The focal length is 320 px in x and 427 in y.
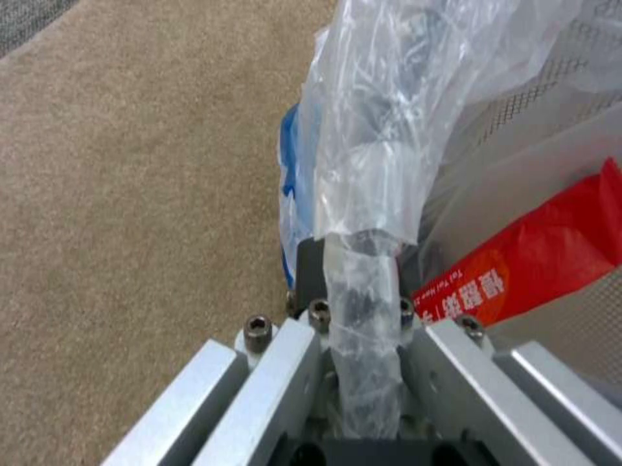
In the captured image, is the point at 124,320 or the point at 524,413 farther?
the point at 124,320

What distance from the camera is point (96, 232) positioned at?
30.8cm

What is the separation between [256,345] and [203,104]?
13.04 inches

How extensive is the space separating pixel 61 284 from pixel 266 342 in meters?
0.29

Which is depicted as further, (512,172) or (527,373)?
(512,172)

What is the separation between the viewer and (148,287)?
0.998 feet

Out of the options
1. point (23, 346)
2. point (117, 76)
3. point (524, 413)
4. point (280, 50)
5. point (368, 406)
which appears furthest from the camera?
point (280, 50)

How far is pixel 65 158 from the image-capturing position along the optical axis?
325 mm

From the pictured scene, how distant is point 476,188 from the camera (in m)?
0.23

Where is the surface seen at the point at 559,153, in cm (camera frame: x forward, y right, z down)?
(18.9, 15.2, -3.8)

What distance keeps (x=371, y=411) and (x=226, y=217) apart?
0.28 metres

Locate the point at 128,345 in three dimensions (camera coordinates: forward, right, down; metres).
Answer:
(0.287, -0.168, 0.076)

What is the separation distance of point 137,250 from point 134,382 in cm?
9.5

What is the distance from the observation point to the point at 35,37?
368mm

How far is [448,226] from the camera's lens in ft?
0.83

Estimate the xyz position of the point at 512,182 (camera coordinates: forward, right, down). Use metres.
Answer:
(0.212, 0.138, -0.027)

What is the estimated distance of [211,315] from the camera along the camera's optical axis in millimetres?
311

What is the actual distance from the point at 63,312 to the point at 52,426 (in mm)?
72

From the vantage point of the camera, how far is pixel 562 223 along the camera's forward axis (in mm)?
196

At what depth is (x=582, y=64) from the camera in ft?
0.52

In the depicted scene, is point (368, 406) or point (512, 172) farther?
point (512, 172)

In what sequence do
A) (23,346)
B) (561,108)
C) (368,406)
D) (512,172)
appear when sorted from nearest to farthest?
(368,406)
(561,108)
(512,172)
(23,346)

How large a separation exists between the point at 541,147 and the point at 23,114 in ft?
1.58
